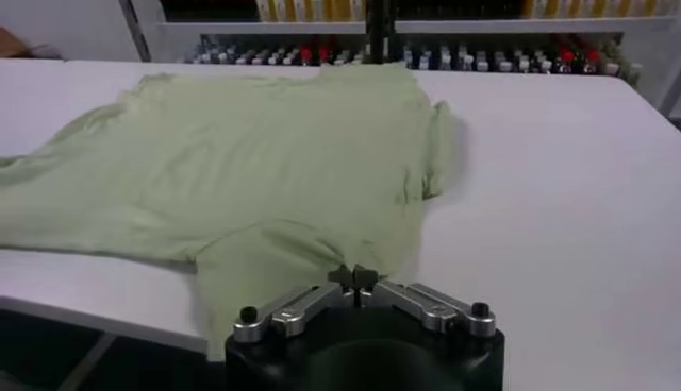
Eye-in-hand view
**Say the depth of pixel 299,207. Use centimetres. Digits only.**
38.3

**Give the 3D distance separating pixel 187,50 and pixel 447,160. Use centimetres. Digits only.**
164.2

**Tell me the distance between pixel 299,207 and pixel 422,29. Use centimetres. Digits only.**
113.9

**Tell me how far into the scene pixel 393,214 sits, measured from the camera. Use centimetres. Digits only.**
36.9

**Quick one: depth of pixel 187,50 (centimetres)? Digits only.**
166.0

